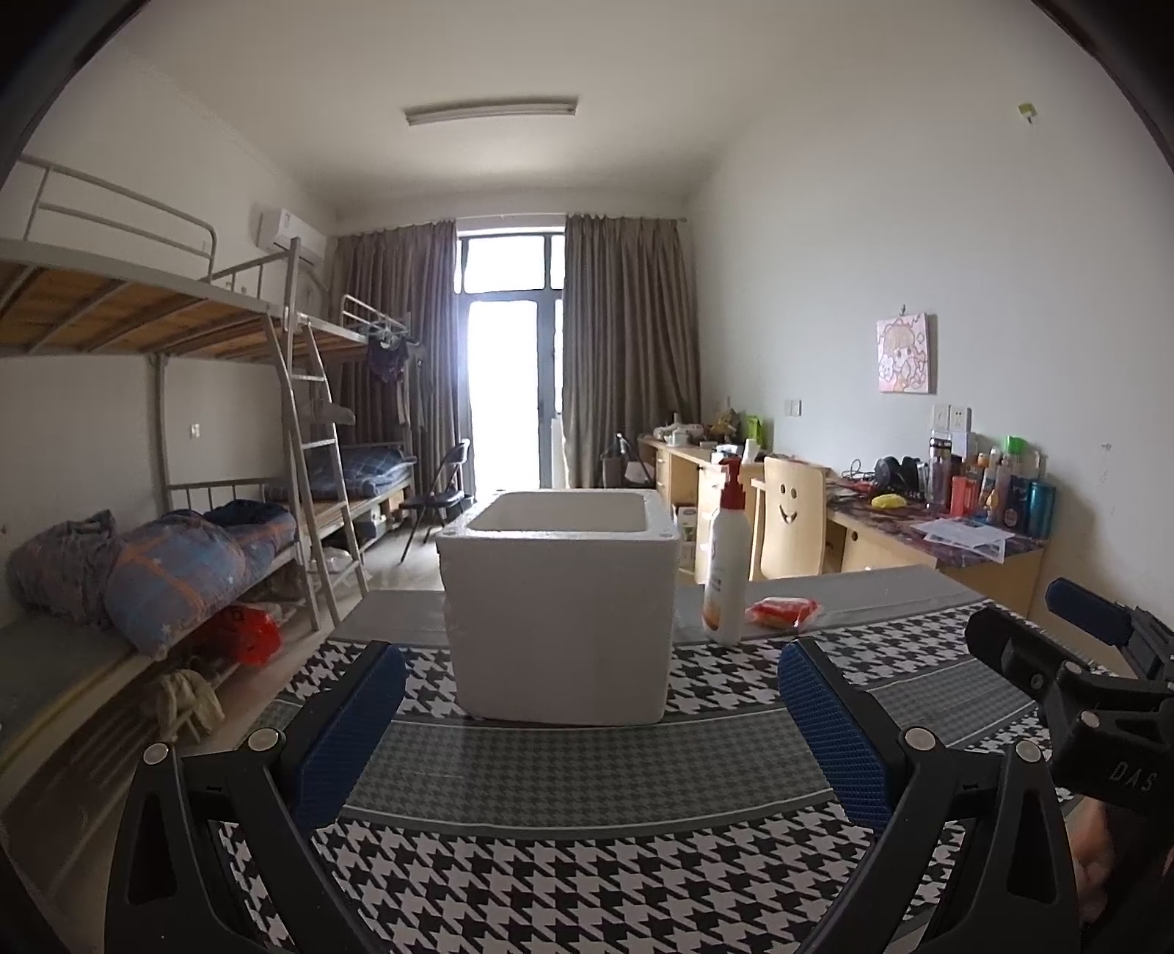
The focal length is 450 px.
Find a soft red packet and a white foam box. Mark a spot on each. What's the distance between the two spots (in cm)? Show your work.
Soft red packet: at (782, 611), depth ≈ 48.1 cm
White foam box: at (562, 606), depth ≈ 30.9 cm
Difference across the image ≈ 24.6 cm
Depth difference = 48.1 - 30.9 = 17.2 cm
Straight-line distance = √(difference across the image² + depth difference²) = √(24.6² + 17.2²) = 30.0 cm
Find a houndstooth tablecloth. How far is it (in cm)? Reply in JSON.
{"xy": [588, 881], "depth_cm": 19.1}
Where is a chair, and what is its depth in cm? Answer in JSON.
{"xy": [793, 529], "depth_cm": 126.4}
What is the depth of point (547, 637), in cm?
31.6
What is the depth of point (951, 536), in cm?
79.0
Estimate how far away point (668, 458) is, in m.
2.839
